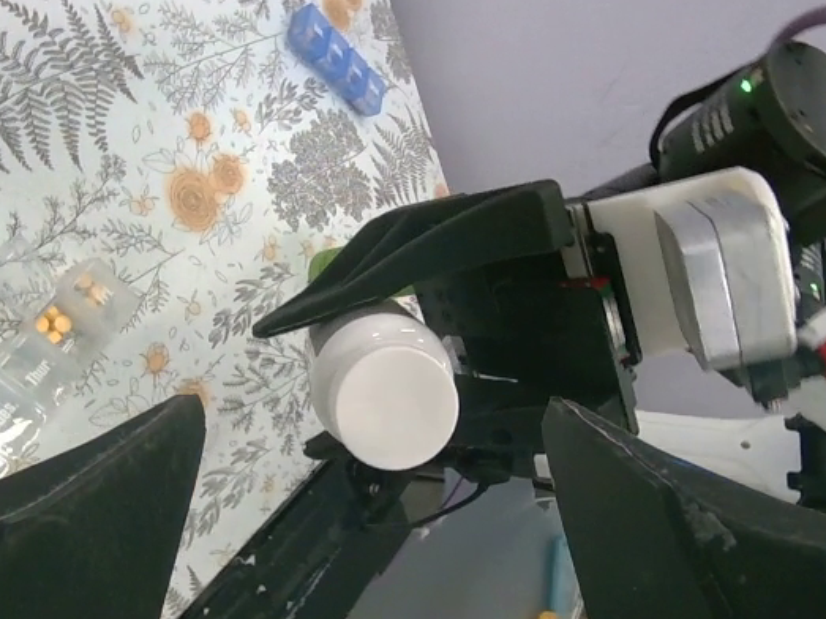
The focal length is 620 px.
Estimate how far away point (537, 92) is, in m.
0.681
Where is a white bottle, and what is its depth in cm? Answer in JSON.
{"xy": [382, 378], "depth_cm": 18.7}
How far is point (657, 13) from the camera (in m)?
0.595
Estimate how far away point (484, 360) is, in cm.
26.6
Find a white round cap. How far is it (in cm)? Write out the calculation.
Location: (394, 406)
Edge pixels: (330, 408), (458, 408)
Span in pixels = 458 - 330 = 128 px
Actual span ≈ 4.0 cm
Distance = focal length · actual span / span in pixels = 620 · 4.0 / 128 = 19.4 cm
